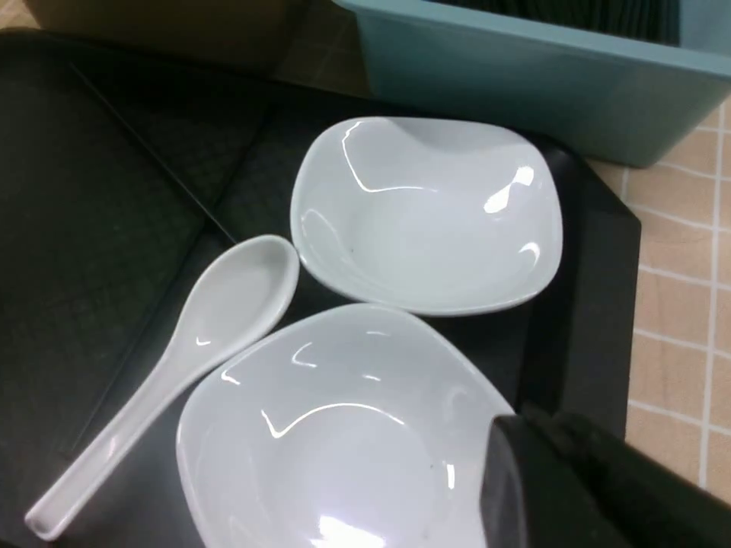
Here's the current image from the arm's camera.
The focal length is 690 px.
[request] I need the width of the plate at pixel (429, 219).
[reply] Something like 13.1 cm.
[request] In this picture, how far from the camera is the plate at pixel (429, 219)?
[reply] The depth is 37.1 cm.
